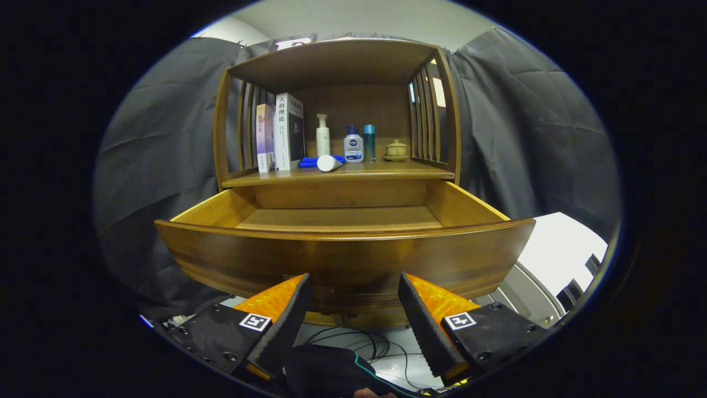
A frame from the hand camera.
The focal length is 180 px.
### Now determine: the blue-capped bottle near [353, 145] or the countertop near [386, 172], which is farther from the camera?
the blue-capped bottle

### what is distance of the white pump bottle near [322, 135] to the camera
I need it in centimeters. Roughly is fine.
53 centimeters

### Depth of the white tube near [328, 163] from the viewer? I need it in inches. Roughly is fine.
14 inches

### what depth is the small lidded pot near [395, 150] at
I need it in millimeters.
547 millimeters

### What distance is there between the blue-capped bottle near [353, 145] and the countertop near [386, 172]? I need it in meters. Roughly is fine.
0.25 meters

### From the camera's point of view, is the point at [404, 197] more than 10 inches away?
yes

